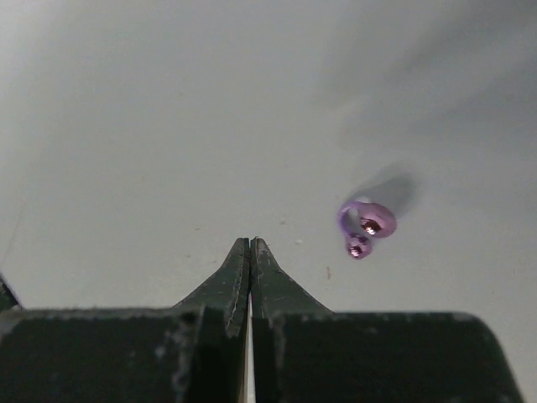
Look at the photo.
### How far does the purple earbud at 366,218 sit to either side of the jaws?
5.5 centimeters to the right

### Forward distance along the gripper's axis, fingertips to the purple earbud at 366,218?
2.2 centimeters

